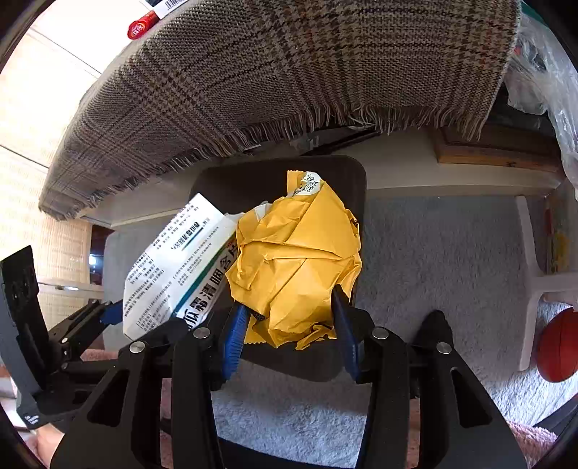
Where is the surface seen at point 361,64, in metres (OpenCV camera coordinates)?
(0.048, -0.114, 0.109)

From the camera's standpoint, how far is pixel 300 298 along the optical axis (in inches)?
3.77

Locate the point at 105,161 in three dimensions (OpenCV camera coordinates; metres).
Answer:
(-0.242, -0.100, 0.206)

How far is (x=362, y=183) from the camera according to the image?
6.91 inches

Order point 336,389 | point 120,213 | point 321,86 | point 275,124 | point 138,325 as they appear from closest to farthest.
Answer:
point 138,325 → point 321,86 → point 275,124 → point 336,389 → point 120,213

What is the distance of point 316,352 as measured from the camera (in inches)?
6.35

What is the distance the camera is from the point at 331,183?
0.185 m

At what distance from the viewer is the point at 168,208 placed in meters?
0.523

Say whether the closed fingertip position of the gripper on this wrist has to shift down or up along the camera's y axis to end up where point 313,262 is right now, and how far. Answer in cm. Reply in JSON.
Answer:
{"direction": "up", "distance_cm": 2.5}

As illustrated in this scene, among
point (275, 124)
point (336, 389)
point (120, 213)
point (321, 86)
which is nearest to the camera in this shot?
point (321, 86)

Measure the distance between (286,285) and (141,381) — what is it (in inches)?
2.74

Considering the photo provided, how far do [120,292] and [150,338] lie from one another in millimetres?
759

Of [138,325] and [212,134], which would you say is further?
[212,134]

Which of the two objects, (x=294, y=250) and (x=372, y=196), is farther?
(x=372, y=196)

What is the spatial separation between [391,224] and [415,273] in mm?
100

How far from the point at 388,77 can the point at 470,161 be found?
0.308m

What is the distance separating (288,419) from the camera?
0.355m

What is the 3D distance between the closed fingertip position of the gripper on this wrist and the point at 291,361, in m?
0.077

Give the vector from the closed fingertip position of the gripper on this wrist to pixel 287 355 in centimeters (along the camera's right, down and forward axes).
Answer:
(-0.2, 6.3, 4.0)

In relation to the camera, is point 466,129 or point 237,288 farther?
point 466,129

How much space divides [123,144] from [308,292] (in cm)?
25.1

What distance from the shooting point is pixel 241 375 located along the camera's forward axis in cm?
41.7

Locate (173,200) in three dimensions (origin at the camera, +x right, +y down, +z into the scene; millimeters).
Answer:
(-282, -90, 491)

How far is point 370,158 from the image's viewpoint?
1.167 ft

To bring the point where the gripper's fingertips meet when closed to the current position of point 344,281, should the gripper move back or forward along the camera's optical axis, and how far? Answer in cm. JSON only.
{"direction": "back", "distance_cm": 2.1}

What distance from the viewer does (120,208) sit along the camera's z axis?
0.584 m

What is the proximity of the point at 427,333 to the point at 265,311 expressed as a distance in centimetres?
33.7
